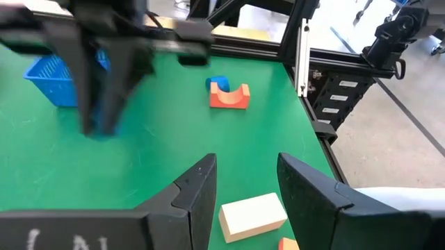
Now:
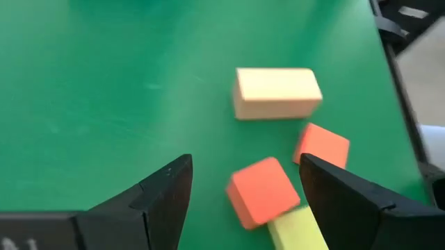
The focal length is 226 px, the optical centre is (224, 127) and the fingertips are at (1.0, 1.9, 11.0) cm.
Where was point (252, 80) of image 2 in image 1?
[234, 212]
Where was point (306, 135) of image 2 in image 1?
[281, 247]
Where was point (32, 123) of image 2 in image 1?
out of view
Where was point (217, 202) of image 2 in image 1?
out of view
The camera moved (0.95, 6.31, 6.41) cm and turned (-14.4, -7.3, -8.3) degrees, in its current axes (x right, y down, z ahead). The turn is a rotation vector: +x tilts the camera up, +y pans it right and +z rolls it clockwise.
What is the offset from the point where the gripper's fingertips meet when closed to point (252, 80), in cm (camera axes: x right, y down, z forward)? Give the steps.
Match in image 1: (234, 212)
Lens distortion: small
Without the rotation = (234, 212) rotated by (14.4, 7.3, 8.3) degrees = (254, 155)
Disparity in y = 155 - 80 = 75 px
Pixels from centre = 155 - 127 = 28 px
Depth = (focal length * move down - pixels from centre * move ahead) / disparity = (226 * 6.31 - 28 * 6.41) / 75 = (1426.06 - 179.48) / 75 = 1246.58 / 75 = 16.6 cm
Right of the camera = (x - centre x) * depth / focal length = (252 - 224) * 16.6 / 226 = 2.1 cm
Down from the camera = (y - centre y) * depth / focal length = (80 - 127) * 16.6 / 226 = -3.5 cm
From the fingertips = (right, down, depth) - fingertips = (2.1, -3.5, 16.6) - (1.0, 1.9, 11.0) = (1.1, -5.4, 5.6) cm
Between the fingers? no
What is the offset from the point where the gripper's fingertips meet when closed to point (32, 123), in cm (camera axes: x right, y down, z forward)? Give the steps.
Match in image 1: out of view, so can't triangulate
Estimated depth ~ 15.7 cm
Right of the camera ~ -13.5 cm
Down from the camera ~ -0.3 cm
From the fingertips = (right, down, depth) - fingertips = (-13.5, -0.3, 15.7) - (1.0, 1.9, 11.0) = (-14.5, -2.2, 4.7) cm
Between the fingers? no
